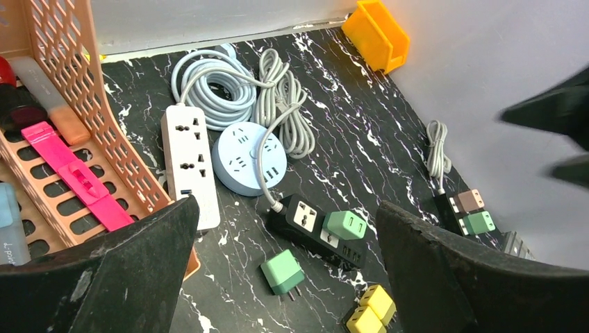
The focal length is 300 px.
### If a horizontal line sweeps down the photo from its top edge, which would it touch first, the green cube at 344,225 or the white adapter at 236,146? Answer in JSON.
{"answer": "the white adapter"}

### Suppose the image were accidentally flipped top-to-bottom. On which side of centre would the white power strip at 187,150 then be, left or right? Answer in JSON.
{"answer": "left"}

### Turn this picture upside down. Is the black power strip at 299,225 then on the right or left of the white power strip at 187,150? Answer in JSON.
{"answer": "left"}

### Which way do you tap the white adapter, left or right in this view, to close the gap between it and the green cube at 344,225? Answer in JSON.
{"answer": "right"}

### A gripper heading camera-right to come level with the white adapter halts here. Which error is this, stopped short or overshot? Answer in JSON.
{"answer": "overshot"}

